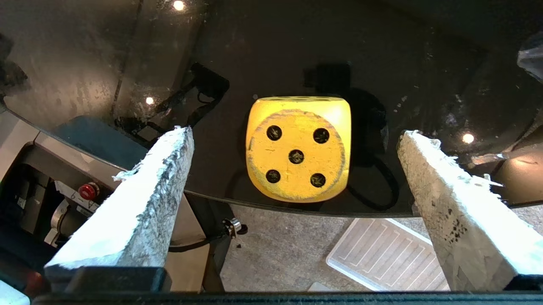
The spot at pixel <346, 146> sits 5.3 in from the camera.
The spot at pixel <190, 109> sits 7.8 in from the camera.
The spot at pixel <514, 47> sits 6.0 in from the camera.
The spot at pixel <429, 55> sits 6.3 in from the camera.
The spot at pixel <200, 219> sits 19.3 in from the camera.
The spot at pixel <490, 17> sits 5.9 in from the camera.
